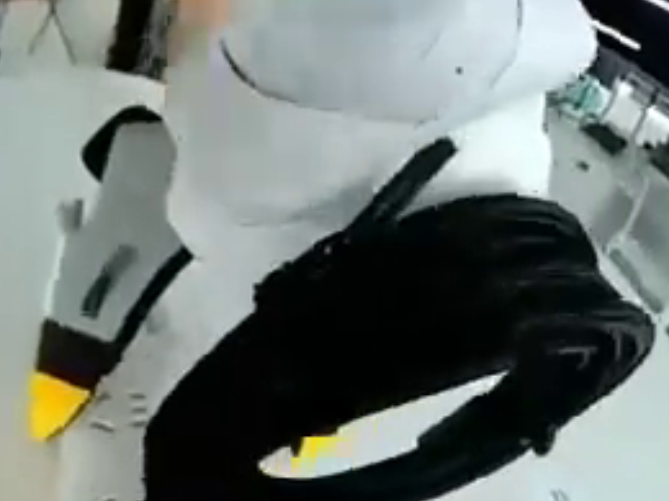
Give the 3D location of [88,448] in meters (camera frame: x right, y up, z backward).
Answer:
(-0.088, -0.073, -0.174)

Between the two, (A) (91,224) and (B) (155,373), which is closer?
(A) (91,224)

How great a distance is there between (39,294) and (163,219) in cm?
16.2

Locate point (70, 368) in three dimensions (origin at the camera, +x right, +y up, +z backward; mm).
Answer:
(-81, -37, -151)

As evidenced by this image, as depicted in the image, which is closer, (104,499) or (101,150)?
(101,150)

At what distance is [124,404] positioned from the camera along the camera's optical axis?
0.192 meters

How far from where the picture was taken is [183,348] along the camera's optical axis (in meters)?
0.229

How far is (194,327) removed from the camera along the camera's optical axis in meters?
0.247

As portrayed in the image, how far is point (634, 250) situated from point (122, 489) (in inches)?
89.35

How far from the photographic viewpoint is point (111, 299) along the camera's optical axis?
142 millimetres

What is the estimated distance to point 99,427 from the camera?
18.1 centimetres

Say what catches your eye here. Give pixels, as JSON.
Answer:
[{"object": "strip", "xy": [459, 309]}, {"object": "coiled black cable", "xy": [420, 353]}]

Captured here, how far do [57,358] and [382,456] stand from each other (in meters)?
0.184

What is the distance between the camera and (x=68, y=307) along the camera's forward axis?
0.141 metres

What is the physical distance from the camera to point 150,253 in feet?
0.443

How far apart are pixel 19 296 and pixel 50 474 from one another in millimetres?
103

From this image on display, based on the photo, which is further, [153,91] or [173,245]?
[153,91]

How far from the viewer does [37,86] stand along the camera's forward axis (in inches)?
17.03
